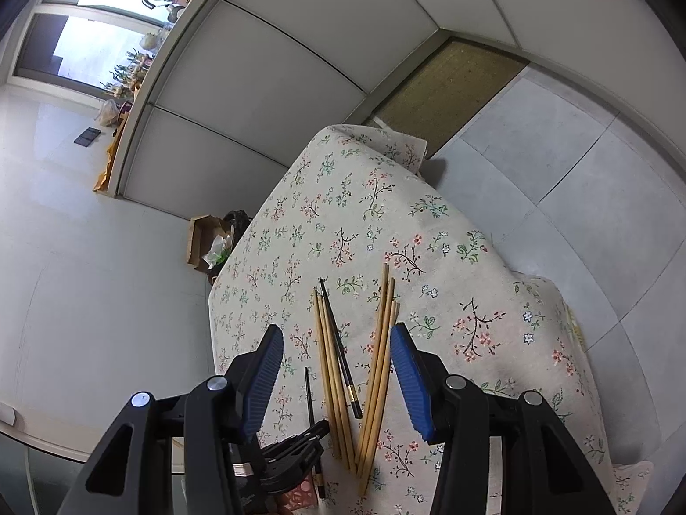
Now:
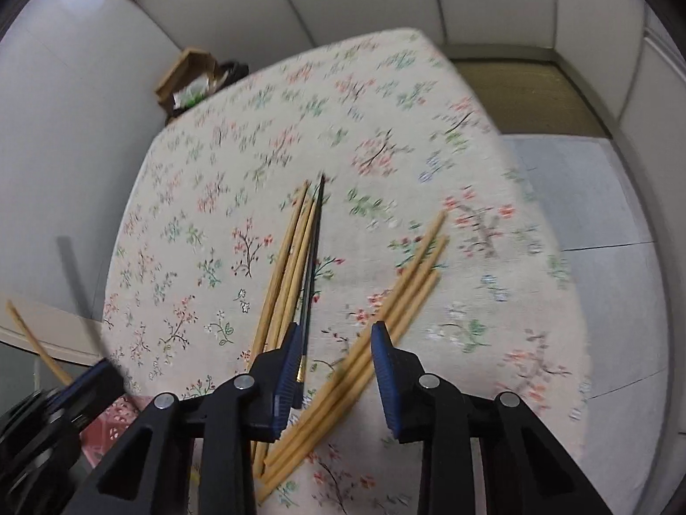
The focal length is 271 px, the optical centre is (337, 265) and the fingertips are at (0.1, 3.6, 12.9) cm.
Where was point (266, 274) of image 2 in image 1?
[316, 351]
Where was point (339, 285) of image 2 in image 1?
[354, 337]
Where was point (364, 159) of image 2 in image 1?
[336, 256]
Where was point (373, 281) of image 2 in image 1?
[368, 325]
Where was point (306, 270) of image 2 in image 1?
[334, 338]
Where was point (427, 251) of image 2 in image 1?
[386, 293]
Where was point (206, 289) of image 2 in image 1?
[290, 377]
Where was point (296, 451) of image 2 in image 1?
[368, 444]
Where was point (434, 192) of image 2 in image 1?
[377, 254]
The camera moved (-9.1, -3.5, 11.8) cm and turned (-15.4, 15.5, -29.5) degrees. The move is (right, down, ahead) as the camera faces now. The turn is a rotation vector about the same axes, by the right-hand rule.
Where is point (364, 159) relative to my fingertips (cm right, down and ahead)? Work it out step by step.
Same point in image 1: (336, 256)
Lens distortion: small
Corrected for the turn = (336, 256) rotated by (15.4, -15.5, 29.5) degrees = (287, 163)
Disparity in x = 287 - 364 = -77 px
Pixels from centre = 287 - 337 = -50 px
Depth = (focal length * move right - pixels from centre * move ahead) / disparity = (271 * (-9.1) - (-50) * 11.8) / (-77) = (-2466.1 - (-590)) / (-77) = -1876.1 / (-77) = 24.4 cm
Right of the camera ≈ 2.7 cm
Down from the camera ≈ -10.0 cm
Offset = (right, down, depth) - fingertips = (2.7, -10.0, 24.4) - (0.1, 3.6, 12.9) = (2.6, -13.6, 11.5) cm
Between the fingers? no
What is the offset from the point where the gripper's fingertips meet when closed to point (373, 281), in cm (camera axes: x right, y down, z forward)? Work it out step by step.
Same point in image 1: (368, 325)
Lens distortion: small
Corrected for the turn = (368, 325) rotated by (15.4, -15.5, 29.5) degrees = (282, 243)
Disparity in x = 282 - 373 = -91 px
Pixels from centre = 282 - 337 = -55 px
Depth = (focal length * move right - pixels from centre * move ahead) / disparity = (271 * (-9.1) - (-55) * 11.8) / (-91) = (-2466.1 - (-649)) / (-91) = -1817.1 / (-91) = 20.0 cm
Right of the camera = (x - centre x) * depth / focal length = (373 - 337) * 20.0 / 271 = 2.7 cm
Down from the camera = (y - centre y) * depth / focal length = (281 - 265) * 20.0 / 271 = 1.2 cm
Offset = (right, down, depth) - fingertips = (2.7, 1.2, 20.0) - (0.1, 3.6, 12.9) = (2.6, -2.4, 7.1) cm
Between the fingers? no
